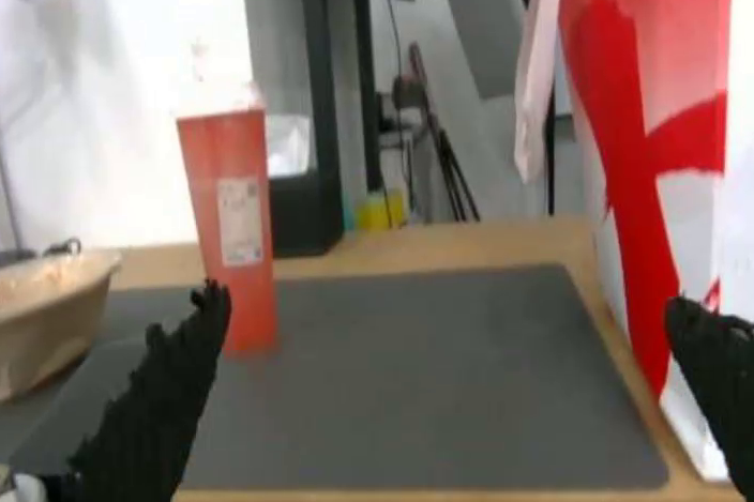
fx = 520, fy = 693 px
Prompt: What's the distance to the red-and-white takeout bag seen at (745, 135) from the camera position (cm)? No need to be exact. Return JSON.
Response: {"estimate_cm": 26}

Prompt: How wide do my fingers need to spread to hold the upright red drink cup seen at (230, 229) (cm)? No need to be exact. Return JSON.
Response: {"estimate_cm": 6}

